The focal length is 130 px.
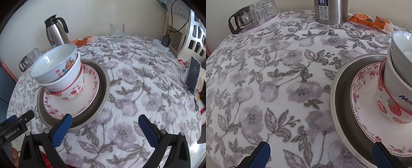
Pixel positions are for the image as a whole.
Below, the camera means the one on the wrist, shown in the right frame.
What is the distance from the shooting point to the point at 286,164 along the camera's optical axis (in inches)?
7.22

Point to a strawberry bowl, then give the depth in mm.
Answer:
(390, 108), 140 mm

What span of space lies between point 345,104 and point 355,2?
54.0 centimetres

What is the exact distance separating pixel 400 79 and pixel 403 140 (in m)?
0.117

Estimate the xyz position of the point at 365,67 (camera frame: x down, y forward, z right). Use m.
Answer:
(-0.033, 0.215, 0.103)

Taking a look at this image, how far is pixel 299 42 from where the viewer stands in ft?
1.234

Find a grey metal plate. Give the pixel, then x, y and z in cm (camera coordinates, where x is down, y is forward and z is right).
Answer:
(341, 114), at (4.2, 16.8, 4.5)

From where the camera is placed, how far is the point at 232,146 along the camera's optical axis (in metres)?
0.215

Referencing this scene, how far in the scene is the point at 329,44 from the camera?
0.357 m

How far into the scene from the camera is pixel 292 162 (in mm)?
186

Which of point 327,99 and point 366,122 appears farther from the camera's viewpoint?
point 327,99

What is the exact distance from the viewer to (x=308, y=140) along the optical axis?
20.7cm

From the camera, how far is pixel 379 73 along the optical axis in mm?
155

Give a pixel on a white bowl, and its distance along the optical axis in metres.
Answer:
(402, 93), 0.111 metres

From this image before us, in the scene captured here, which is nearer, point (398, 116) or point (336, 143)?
point (398, 116)

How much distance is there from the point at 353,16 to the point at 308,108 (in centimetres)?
37.2

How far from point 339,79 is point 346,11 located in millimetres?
365

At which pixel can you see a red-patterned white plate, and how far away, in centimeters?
(364,110), 18.9 centimeters

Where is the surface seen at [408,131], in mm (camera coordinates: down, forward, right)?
(73, 156, 172)

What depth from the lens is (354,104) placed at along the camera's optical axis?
0.179 metres

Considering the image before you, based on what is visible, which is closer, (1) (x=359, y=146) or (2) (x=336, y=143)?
(1) (x=359, y=146)
